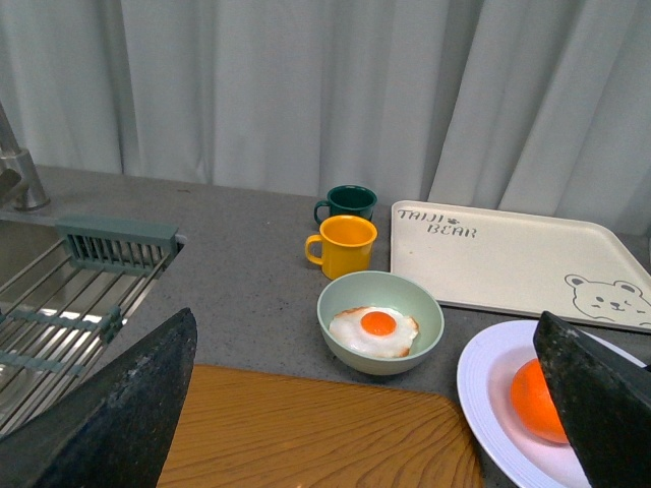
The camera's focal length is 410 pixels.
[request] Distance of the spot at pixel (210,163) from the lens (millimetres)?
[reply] Around 783 millimetres.
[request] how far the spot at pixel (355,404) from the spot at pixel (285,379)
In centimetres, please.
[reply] Around 7.4 centimetres.
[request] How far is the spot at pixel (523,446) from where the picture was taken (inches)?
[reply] Around 14.4 inches.
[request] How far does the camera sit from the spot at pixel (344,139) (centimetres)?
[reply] Around 71.5 centimetres.
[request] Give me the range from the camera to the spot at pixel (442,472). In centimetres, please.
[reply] Around 34.0 centimetres.
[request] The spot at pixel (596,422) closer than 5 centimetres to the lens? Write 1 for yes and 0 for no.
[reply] 0
